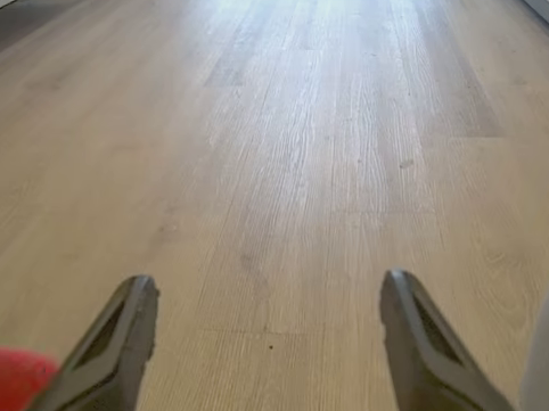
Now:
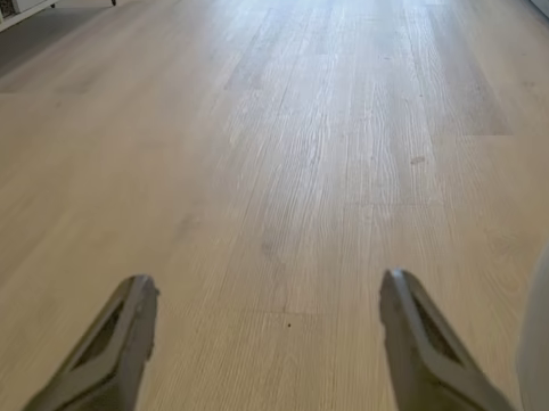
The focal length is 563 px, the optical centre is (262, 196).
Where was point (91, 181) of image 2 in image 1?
[61, 185]
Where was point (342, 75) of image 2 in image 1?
[327, 72]
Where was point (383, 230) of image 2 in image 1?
[371, 240]
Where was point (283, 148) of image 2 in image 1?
[265, 150]
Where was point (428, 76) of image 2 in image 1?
[416, 74]
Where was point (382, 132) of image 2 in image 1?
[369, 133]
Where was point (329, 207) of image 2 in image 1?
[314, 215]
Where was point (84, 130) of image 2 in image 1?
[56, 129]
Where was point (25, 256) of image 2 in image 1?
out of view
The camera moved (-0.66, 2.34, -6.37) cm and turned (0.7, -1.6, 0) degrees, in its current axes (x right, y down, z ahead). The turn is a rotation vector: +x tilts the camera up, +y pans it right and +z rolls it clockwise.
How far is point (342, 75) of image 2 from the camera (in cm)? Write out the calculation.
In image 1: (327, 72)
Lens distortion: small
Corrected for the turn = (327, 72) rotated by (-0.7, 1.6, 0) degrees = (343, 79)
Disparity in y = 79 - 75 = 4 px, too small to triangulate
Estimated depth ~ 161.5 cm
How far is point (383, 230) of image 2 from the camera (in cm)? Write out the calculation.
In image 1: (371, 240)
Lens distortion: small
Corrected for the turn = (371, 240) rotated by (-0.7, 1.6, 0) degrees = (388, 247)
Disparity in y = 247 - 230 = 17 px
Pixels from centre = 247 - 196 = 51 px
Depth = (focal length * move down - pixels from centre * move ahead) / disparity = (563 * 2.34 - 51 * (-6.37)) / 17 = (1317.42 - (-324.87)) / 17 = 1642.29 / 17 = 96.6 cm
